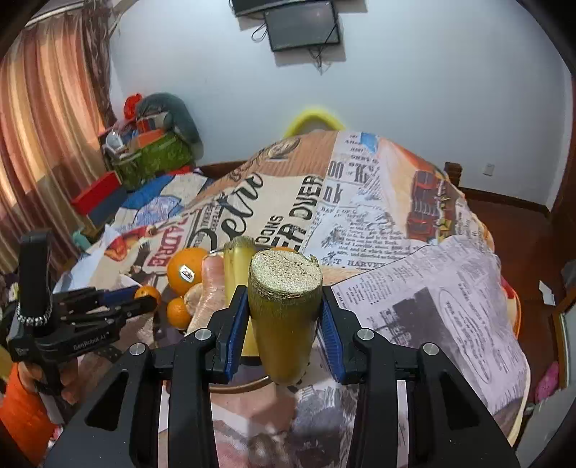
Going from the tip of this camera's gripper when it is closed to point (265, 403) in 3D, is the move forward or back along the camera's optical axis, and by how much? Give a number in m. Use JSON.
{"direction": "forward", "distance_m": 0.026}

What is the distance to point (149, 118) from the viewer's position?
1.268 meters

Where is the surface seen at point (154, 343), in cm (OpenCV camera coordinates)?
(-14.0, 11.6, 19.8)

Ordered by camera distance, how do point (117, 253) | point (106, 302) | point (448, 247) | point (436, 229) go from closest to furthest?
point (106, 302), point (448, 247), point (436, 229), point (117, 253)

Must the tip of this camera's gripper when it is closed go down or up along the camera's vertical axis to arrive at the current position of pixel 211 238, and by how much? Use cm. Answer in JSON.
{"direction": "up", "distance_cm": 3.7}

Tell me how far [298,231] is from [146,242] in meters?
0.270

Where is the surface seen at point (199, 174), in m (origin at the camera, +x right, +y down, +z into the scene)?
(-0.379, -0.297, 0.957)

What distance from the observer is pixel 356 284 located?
0.235m

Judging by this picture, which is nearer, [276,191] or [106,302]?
[106,302]

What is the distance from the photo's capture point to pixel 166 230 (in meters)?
0.365

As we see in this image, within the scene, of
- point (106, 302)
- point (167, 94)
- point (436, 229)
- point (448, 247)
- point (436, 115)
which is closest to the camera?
point (106, 302)

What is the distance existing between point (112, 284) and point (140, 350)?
375 mm

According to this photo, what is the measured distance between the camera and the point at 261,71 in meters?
1.089

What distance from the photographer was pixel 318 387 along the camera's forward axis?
0.160m

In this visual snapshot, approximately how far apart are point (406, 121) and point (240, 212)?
122.8 cm

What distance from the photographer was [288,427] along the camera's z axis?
0.135m

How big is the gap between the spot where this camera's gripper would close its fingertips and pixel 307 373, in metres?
0.099

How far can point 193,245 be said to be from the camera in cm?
35.2

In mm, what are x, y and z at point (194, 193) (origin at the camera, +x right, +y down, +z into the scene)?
(-374, -198, 900)

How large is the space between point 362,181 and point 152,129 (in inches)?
61.92

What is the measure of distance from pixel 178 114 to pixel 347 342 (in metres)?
1.718

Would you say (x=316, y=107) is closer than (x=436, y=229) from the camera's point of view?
No

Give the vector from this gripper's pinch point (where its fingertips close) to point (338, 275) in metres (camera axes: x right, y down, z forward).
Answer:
(0.066, 0.007, 0.123)

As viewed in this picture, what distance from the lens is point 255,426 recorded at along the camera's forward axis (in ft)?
0.456

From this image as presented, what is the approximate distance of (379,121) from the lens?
1.111 metres

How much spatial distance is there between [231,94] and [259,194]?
1221mm

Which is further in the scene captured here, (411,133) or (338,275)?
(411,133)
